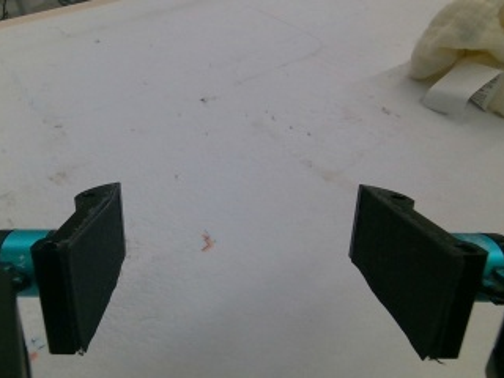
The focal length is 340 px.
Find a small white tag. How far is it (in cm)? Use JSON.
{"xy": [470, 82], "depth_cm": 26.8}
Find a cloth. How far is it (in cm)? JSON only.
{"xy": [481, 32], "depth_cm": 26.3}
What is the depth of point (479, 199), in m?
0.208
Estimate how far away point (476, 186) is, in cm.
21.6
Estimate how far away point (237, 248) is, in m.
0.181
